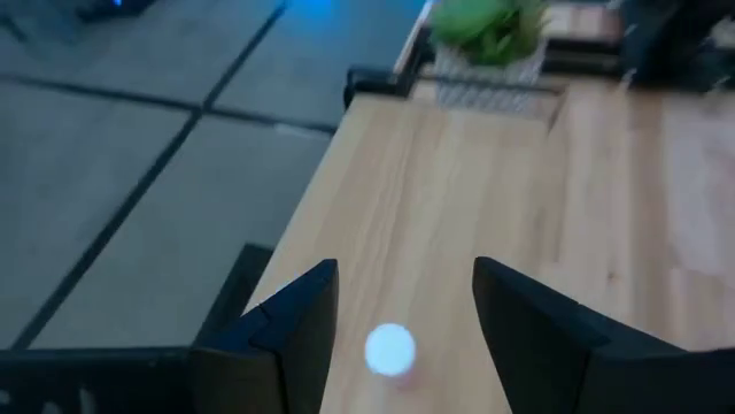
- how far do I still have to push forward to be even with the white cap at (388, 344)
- Something like 6 centimeters.
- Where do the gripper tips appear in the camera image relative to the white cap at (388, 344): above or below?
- The gripper tips appear above the white cap at (388, 344) in the camera image.
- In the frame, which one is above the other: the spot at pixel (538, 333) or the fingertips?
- In the frame, the fingertips are above the spot at pixel (538, 333).
